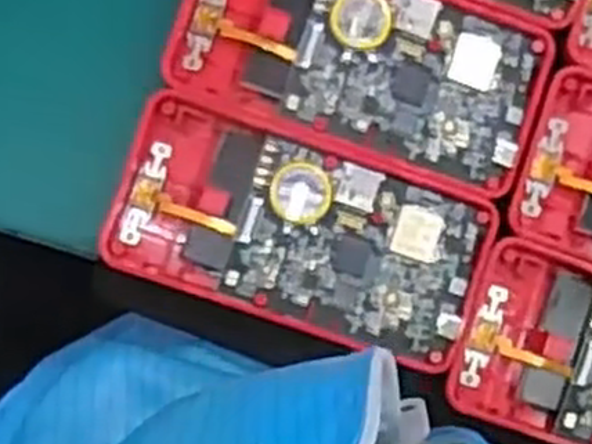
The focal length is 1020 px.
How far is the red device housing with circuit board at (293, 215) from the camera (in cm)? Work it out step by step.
Edges: (122, 173), (469, 296)
Actual size ≈ 12.4 cm
Apparent size = √((469 − 122)² + (296 − 173)²) = 368 px
Distance = focal length × actual size ÷ apparent size = 1020 × 12.4 ÷ 368 = 34.4 cm
